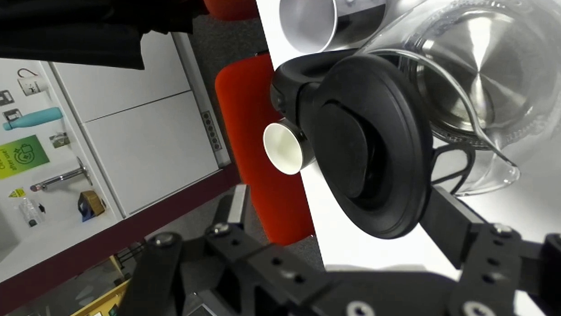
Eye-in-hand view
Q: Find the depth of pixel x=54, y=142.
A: 201.8 cm
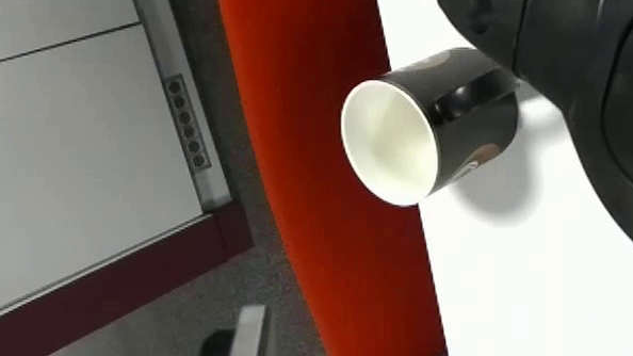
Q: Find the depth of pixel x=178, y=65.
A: 221.4 cm
